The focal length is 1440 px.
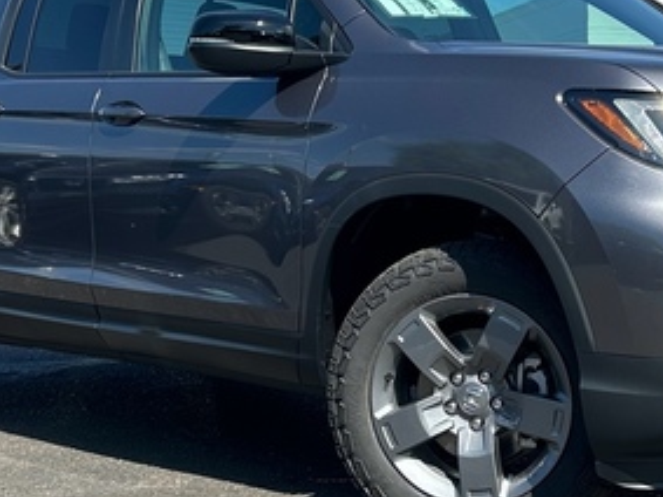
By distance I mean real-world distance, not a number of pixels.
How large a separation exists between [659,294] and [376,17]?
4.47ft

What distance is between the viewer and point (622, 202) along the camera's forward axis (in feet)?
11.3

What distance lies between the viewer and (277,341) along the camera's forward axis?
4350mm

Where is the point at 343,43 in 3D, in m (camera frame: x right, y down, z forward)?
(0.03, -0.61, 4.25)

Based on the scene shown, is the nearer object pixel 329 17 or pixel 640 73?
pixel 640 73

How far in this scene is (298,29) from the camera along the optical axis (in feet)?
14.7

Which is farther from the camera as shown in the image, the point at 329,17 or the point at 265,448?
the point at 265,448

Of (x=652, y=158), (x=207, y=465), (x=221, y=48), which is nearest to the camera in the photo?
(x=652, y=158)

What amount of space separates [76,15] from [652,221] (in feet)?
9.18

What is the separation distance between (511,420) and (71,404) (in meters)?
3.13

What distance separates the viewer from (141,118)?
4.78 meters

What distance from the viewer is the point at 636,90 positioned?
138 inches

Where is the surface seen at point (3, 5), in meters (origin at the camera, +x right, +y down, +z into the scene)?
(-1.32, -0.98, 5.89)

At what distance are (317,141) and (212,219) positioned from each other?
50cm

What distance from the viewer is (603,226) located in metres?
3.47

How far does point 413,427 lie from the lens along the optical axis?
12.7 ft

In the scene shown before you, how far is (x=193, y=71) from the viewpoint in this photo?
473 cm

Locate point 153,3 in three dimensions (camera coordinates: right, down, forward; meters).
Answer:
(-0.63, -0.86, 5.10)

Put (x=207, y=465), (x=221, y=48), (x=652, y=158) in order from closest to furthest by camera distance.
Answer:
(x=652, y=158)
(x=221, y=48)
(x=207, y=465)

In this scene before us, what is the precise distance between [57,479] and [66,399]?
1.65 m

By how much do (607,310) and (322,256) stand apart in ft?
3.24

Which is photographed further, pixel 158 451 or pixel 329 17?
pixel 158 451

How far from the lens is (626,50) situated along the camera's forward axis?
3.88 metres
